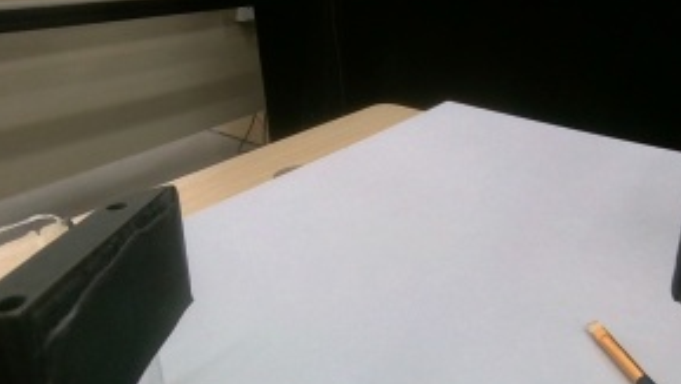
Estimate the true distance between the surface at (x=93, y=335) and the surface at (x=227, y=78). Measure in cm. Around 186.4 cm
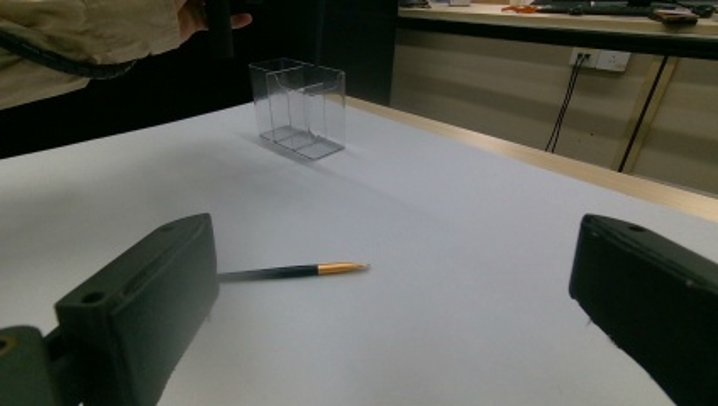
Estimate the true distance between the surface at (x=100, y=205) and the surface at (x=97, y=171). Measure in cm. Around 9.4 cm
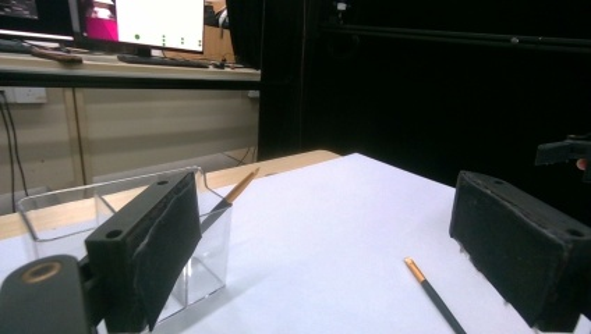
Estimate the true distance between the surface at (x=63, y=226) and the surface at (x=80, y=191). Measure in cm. Around 2.6 cm
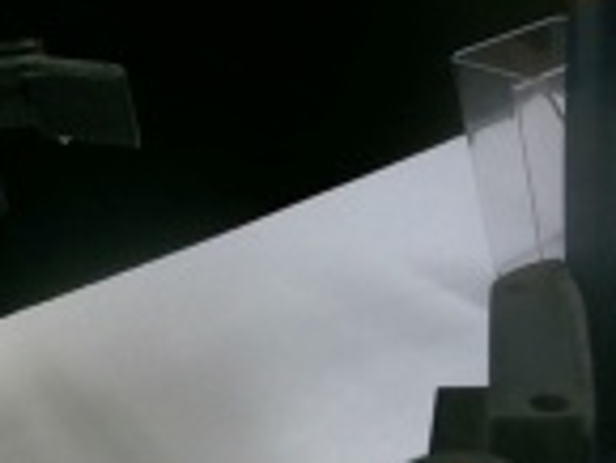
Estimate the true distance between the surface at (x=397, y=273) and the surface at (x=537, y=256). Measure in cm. Around 8.3 cm
